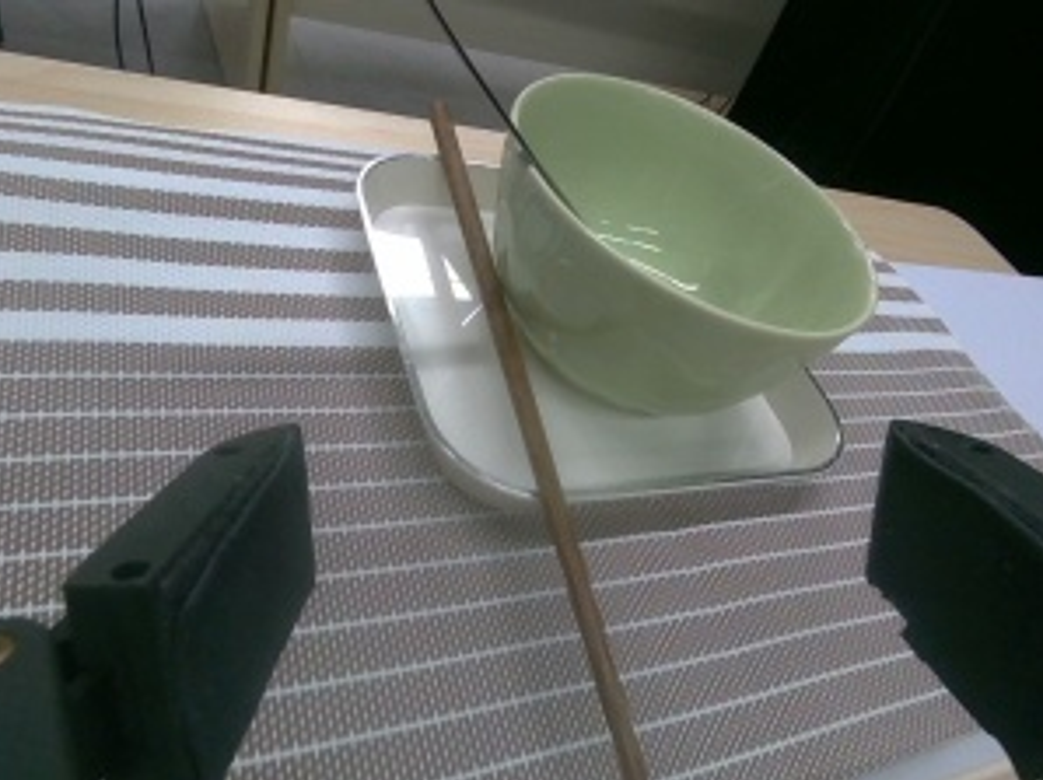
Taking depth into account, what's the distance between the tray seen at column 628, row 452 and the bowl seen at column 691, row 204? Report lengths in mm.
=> approx 101mm
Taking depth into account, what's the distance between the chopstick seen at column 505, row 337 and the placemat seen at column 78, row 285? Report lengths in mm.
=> approx 120mm
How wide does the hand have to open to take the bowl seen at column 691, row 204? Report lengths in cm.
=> Roughly 9.9cm.
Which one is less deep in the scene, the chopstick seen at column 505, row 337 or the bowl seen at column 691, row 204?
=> Pretty sure it's the chopstick.
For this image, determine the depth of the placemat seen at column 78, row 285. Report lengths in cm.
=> The placemat seen at column 78, row 285 sits about 21.0cm away.
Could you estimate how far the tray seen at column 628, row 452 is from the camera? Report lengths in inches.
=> Its depth is about 9.4in.
